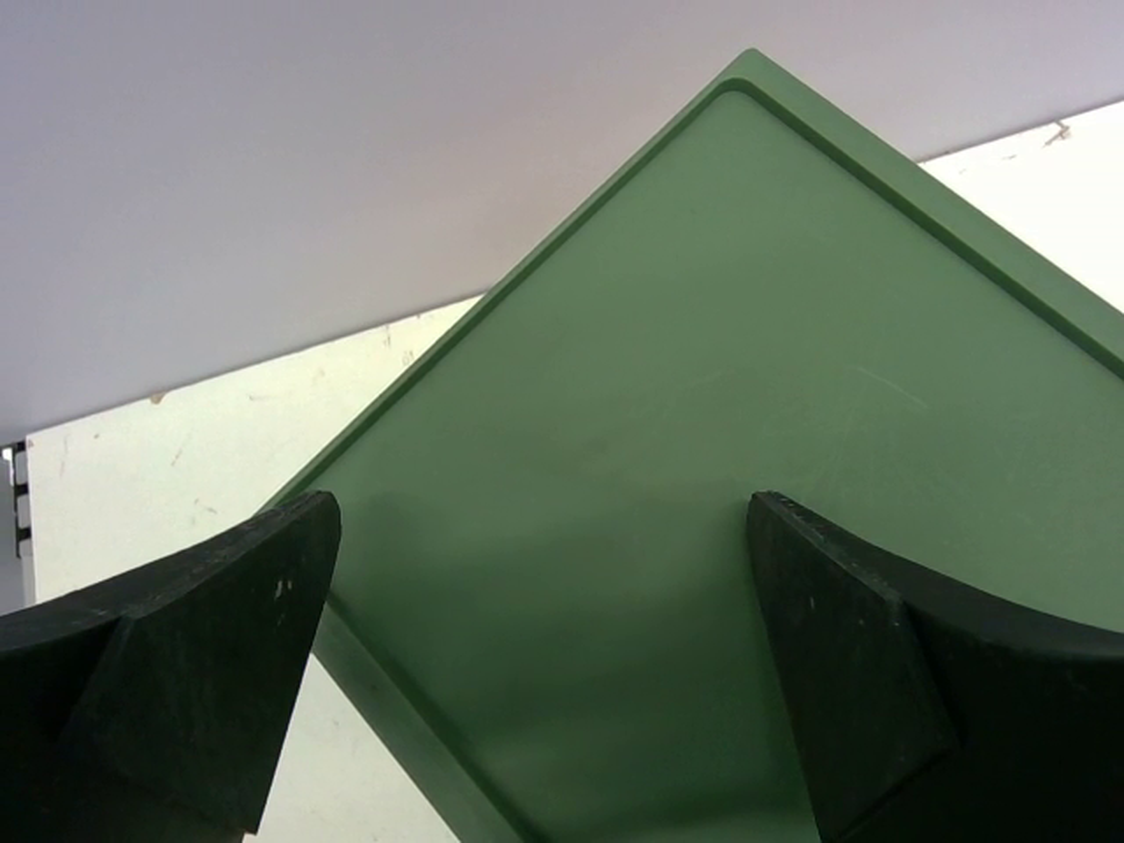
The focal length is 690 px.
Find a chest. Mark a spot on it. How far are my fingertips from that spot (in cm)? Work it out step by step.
Where the fingertips would meet: pixel (539, 506), depth ≈ 14.9 cm
Chest: pixel (703, 439), depth ≈ 15.1 cm
Ahead = object depth - fingertip depth = 15.1 - 14.9 = 0.2 cm
Right of the fingertips ≈ 3.6 cm
Down from the fingertips ≈ -1.4 cm
Total distance = sqrt(ahead^2 + right^2 + down^2) = sqrt(0.2^2 + 3.6^2 + (-1.4)^2) = 3.9 cm
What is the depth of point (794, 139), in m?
0.160
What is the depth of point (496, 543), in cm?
15.3
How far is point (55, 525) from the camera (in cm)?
41.9
